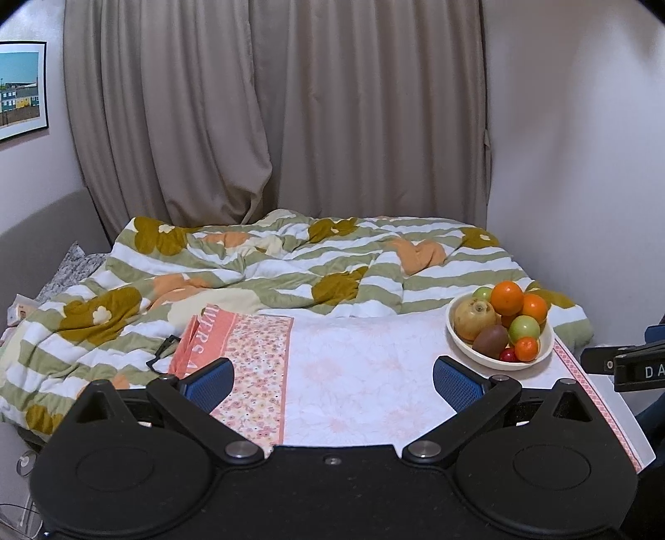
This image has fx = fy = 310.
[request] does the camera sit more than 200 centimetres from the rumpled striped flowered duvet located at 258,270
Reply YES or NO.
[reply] NO
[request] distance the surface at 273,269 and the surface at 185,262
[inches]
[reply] ~13.3 inches
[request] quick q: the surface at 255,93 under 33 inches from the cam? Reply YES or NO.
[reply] NO
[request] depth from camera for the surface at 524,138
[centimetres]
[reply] ~101.2 centimetres
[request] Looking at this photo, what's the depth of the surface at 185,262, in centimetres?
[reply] ~104.2 centimetres
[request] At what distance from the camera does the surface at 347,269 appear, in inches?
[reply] ~41.6 inches
